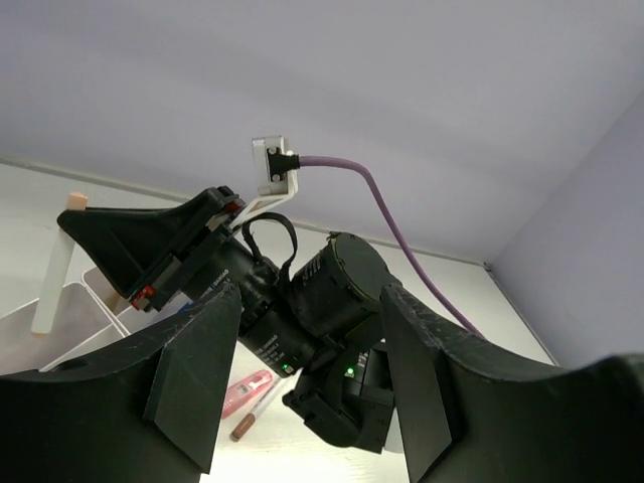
If a tool sweeps the stick near (x=76, y=201) leftward in the camera image, does the stick near (x=76, y=201) get closer to the pink marker near (x=243, y=391)?
no
Starting at the pink marker near (x=243, y=391) in the picture, which horizontal direction leads toward the stick near (x=76, y=201), right or left?
left
